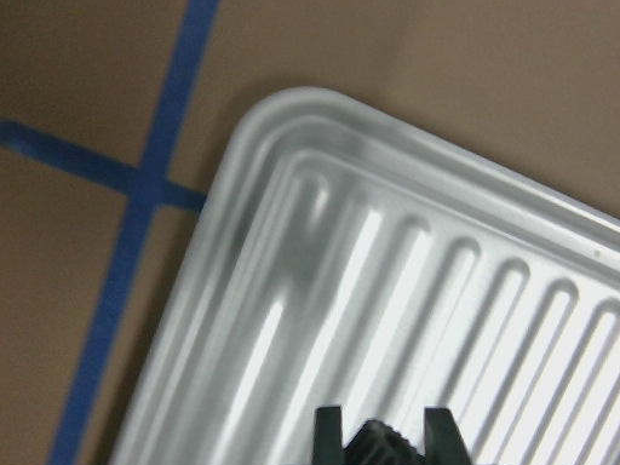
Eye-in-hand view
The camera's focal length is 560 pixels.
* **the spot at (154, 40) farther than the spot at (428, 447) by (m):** 0.062
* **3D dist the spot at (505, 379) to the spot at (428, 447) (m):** 0.091
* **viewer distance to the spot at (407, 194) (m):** 0.201
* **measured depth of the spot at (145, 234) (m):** 0.204
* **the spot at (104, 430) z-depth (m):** 0.214
